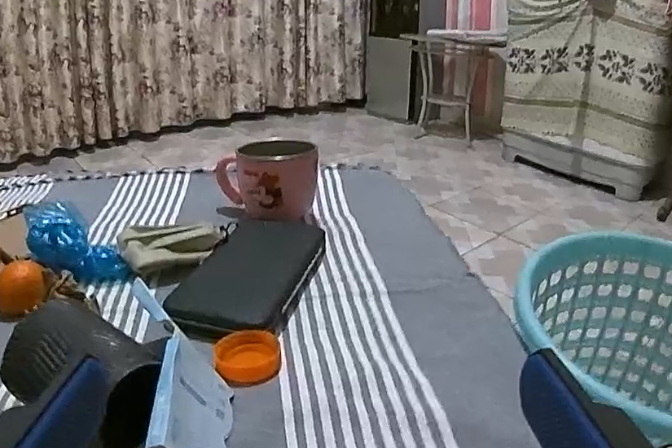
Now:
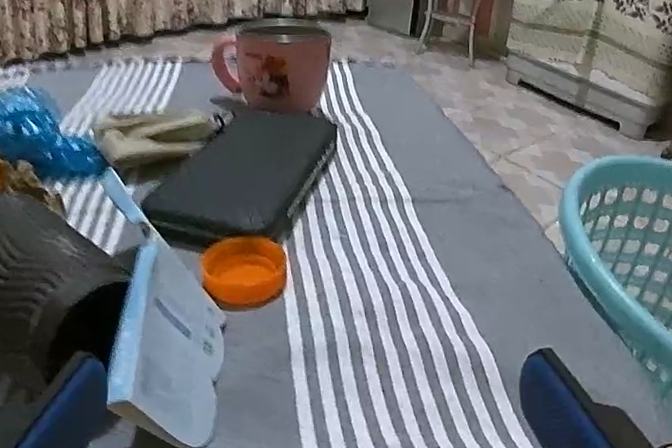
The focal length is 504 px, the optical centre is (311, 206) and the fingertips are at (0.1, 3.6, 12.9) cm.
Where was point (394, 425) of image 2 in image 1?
out of view
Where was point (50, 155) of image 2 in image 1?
[83, 263]
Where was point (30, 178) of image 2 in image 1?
[71, 284]
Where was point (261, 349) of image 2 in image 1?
[261, 414]
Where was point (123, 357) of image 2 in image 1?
[158, 416]
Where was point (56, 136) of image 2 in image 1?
[87, 246]
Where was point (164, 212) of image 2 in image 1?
[183, 311]
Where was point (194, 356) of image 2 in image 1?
[210, 419]
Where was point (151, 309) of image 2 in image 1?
[177, 383]
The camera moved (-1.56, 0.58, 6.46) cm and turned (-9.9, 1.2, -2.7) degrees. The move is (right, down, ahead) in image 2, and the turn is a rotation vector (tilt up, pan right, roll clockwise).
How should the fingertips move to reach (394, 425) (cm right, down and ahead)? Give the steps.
Same point in image 1: out of view, so can't triangulate
Estimated depth: about 17.2 cm
Right of the camera: about 3.1 cm
Down from the camera: about 8.1 cm
From the fingertips = (right, down, depth) - fingertips = (3.1, 8.1, 17.2) - (0.1, 3.6, 12.9) = (3.0, 4.5, 4.3) cm
Between the fingers? no
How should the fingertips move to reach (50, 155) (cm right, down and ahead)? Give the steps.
Same point in image 1: (83, 263)
Lens distortion: too large to triangulate
Estimated depth: about 30.3 cm
Right of the camera: about -17.4 cm
Down from the camera: about -3.4 cm
From the fingertips = (right, down, depth) - fingertips = (-17.4, -3.4, 30.3) - (0.1, 3.6, 12.9) = (-17.5, -7.0, 17.4) cm
Between the fingers? no
